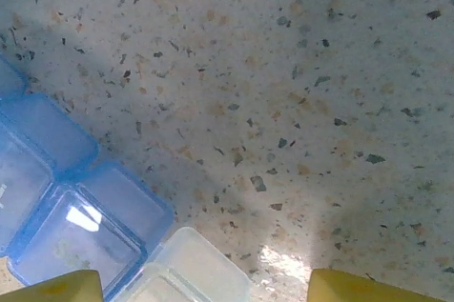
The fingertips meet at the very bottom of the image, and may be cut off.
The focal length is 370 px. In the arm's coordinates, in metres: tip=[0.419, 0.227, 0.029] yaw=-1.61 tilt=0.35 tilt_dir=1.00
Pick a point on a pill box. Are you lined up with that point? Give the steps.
Pill box: at (36, 193)
Going straight down, the gripper lands at: (204, 288)
Gap right in the image ≈ -0.041 m
Gap up in the image ≈ 0.023 m
Image right, in the arm's axes = (cos(yaw), sin(yaw)) = (cos(-1.61), sin(-1.61)) = (-0.039, -0.999)
Image up, in the arm's axes = (-sin(yaw), cos(yaw)) = (0.999, -0.039)
Move = gap right × image right + gap up × image up = -0.041 × (-0.039, -0.999) + 0.023 × (0.999, -0.039) = (0.025, 0.040) m
New position = tip + move = (0.419, 0.227) + (0.025, 0.040) = (0.444, 0.267) m
Length of the move = √(0.025² + 0.040²) = 0.047 m
Lined up (within 0.02 m)? 0.047 ≥ 0.02, so no
